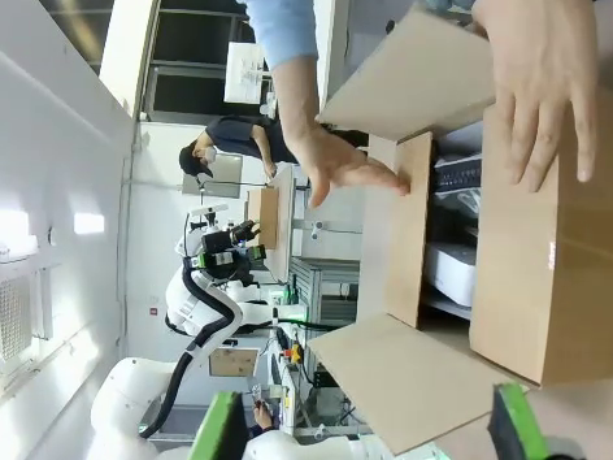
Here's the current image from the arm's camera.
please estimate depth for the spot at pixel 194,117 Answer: The spot at pixel 194,117 sits about 219 in away.
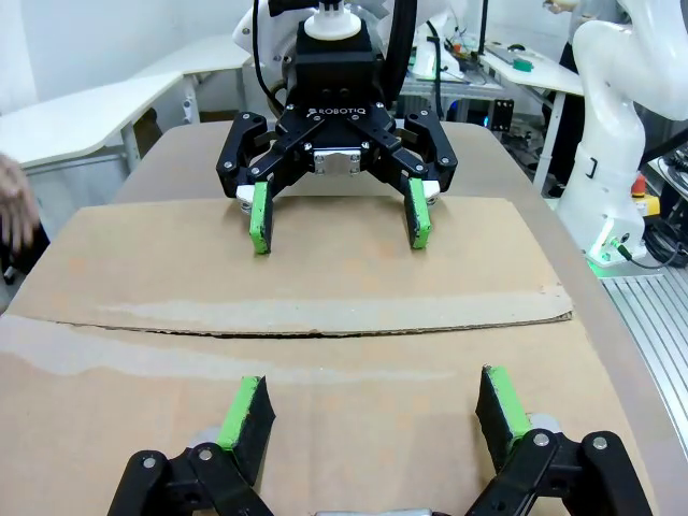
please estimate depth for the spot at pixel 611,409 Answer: The spot at pixel 611,409 sits about 5 in away.
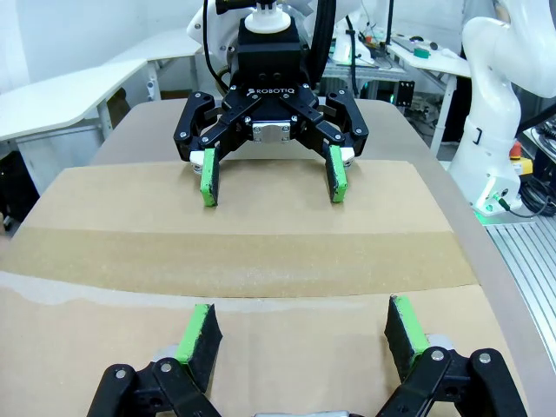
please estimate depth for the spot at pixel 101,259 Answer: The spot at pixel 101,259 sits about 7 in away.
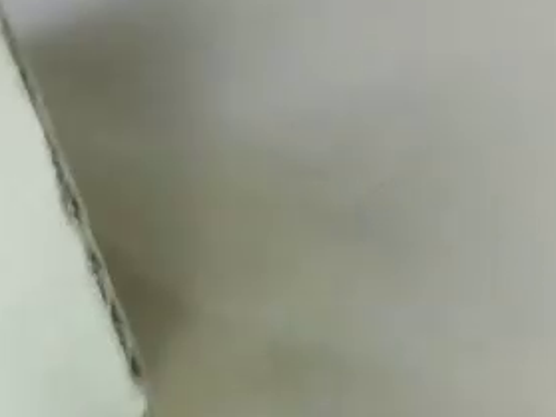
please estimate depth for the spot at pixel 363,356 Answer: The spot at pixel 363,356 sits about 11 in away.
